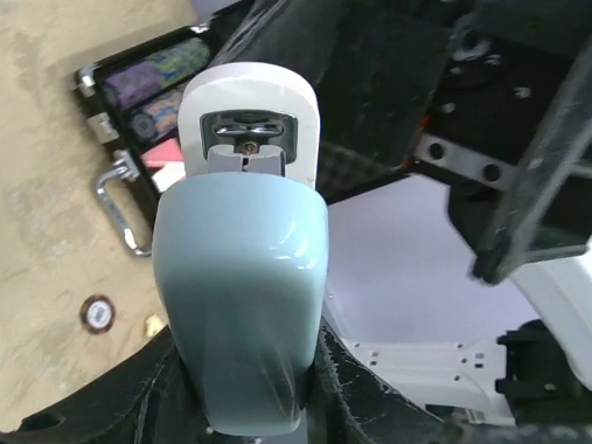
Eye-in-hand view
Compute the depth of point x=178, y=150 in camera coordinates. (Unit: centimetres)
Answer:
The camera is 59.6 centimetres from point x=178, y=150.
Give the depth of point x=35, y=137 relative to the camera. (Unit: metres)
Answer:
About 0.467 metres from the camera.
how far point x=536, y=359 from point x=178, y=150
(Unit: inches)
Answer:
It comes to 17.2 inches.
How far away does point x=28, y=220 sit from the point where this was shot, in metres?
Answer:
It's about 0.450 metres away.
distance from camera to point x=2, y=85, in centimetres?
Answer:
Close to 44.8 centimetres.
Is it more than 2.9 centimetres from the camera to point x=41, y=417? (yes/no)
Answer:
yes
